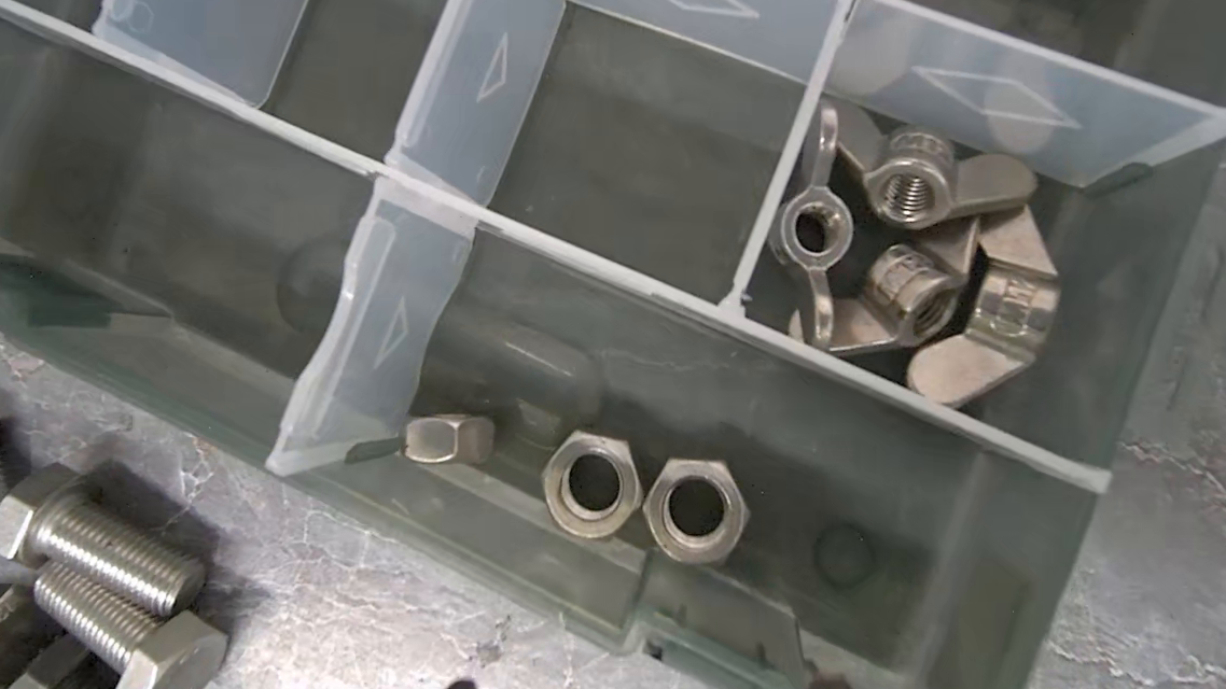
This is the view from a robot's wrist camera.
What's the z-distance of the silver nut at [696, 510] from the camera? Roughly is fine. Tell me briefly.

The depth of the silver nut at [696, 510] is 7 inches.

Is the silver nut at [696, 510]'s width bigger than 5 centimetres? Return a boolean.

False

